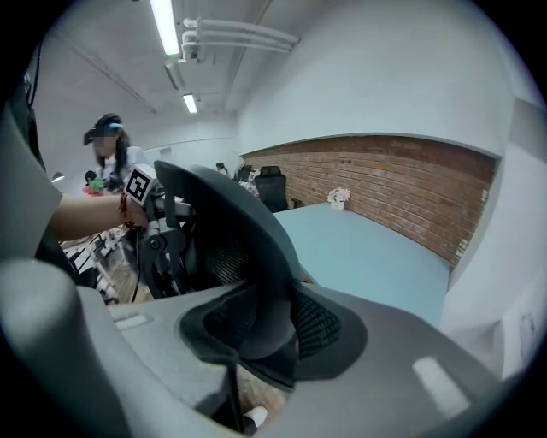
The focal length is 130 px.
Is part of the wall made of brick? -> Yes, part is brick.
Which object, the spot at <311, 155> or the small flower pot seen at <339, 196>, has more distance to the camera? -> The spot at <311, 155>
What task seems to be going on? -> Handling a black mesh office chair
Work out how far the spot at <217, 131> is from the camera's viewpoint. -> Approximately 4.03 metres
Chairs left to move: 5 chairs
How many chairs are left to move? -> There are 5 chairs left to move.
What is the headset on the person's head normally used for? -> It is normally used for viewing virtual or augmented reality.
